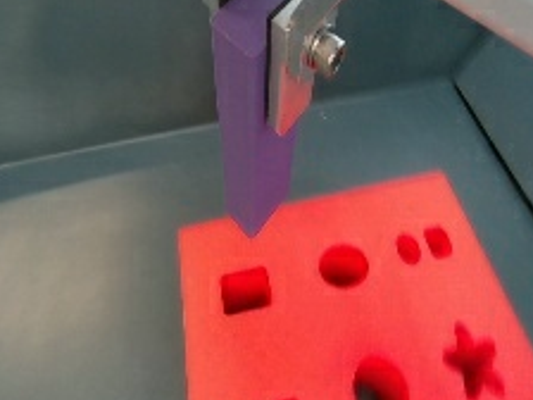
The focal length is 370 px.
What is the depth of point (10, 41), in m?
0.339
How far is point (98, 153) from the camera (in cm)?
39.9
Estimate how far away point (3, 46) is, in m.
0.340
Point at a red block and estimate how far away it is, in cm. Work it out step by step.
Pixel: (372, 325)
Opposite edges: (184, 320), (517, 320)
Apparent size = 517 - 184 = 333 px
Physical size: about 23.1 cm
Distance = focal length * physical size / apparent size = 370 * 23.1 / 333 = 25.7 cm
